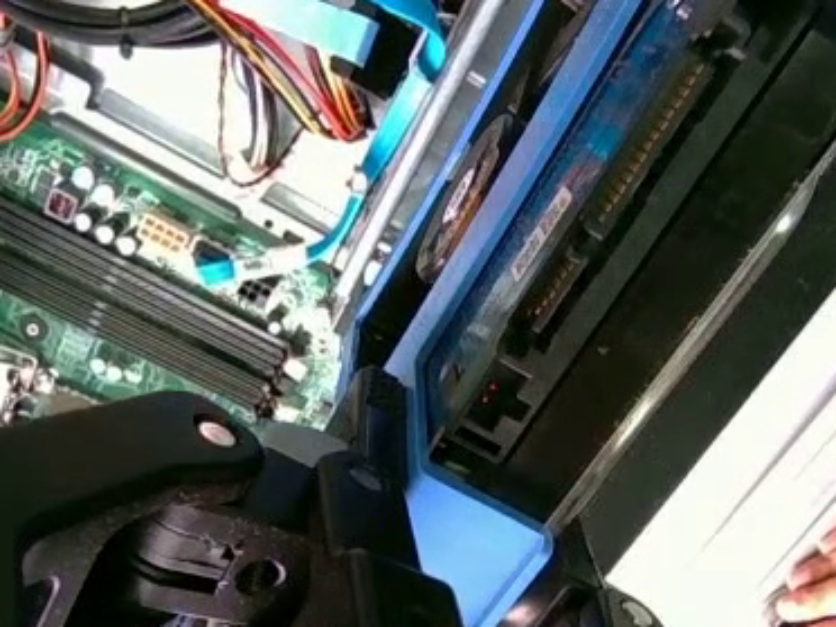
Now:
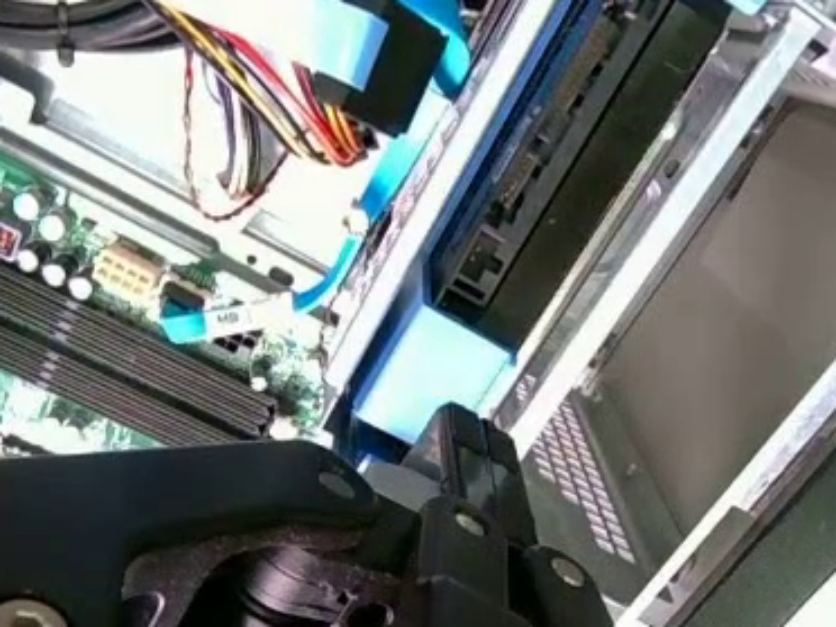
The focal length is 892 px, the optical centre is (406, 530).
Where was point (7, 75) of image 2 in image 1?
[69, 68]
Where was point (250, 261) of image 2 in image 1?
[267, 225]
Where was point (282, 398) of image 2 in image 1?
[293, 342]
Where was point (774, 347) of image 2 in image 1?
hidden
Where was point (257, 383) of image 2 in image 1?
[273, 328]
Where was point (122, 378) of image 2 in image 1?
[158, 325]
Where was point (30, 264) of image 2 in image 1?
[84, 225]
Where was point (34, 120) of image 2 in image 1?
[89, 106]
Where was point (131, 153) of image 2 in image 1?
[169, 134]
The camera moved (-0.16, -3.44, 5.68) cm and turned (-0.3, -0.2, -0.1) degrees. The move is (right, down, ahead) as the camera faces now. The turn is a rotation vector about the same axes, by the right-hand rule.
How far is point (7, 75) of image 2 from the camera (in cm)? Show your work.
Match in image 1: (69, 68)
Lens distortion: small
Without the rotation = (69, 68) rotated by (0.3, 0.2, 0.1) degrees = (72, 62)
Shift in x = 72 - 7 = 65 px
Pixels from centre = 72 - 406 = -334 px
Depth = (focal length × move right - pixels from centre × move ahead) / shift = (892 × (-0.16) - (-334) × 5.68) / 65 = (-142.72 - (-1897.12)) / 65 = 1754.4 / 65 = 27.0 cm
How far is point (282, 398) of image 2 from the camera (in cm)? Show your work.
Match in image 1: (293, 342)
Lens distortion: small
Without the rotation = (293, 342) rotated by (0.3, 0.2, 0.1) degrees = (296, 337)
Shift in y = 337 - 398 = -61 px
Pixels from centre = 337 - 530 = -193 px
Depth = (focal length × move down - pixels from centre × move ahead) / shift = (892 × (-3.44) - (-193) × 5.68) / (-61) = (-3068.48 - (-1096.24)) / (-61) = -1972.24 / (-61) = 32.3 cm
